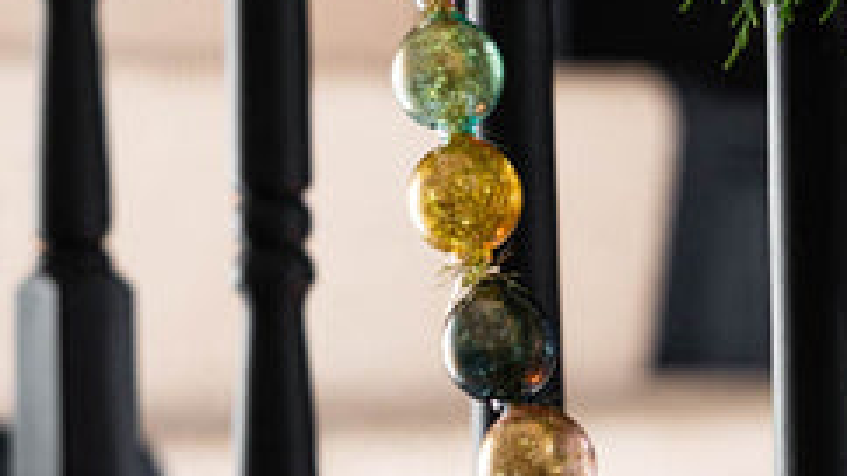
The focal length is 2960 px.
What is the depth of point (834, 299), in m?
0.994
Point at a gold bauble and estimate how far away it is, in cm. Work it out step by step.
Position in the image: (467, 197)
Edge pixels: (460, 134), (470, 260)
Span in pixels = √((470 − 460)² + (260 − 134)²) = 126 px
Physical span ≈ 4.2 cm
Distance = focal length × physical span / span in pixels = 2960 × 4.2 / 126 = 98.7 cm
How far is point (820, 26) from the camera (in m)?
0.995
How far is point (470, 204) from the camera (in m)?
0.977
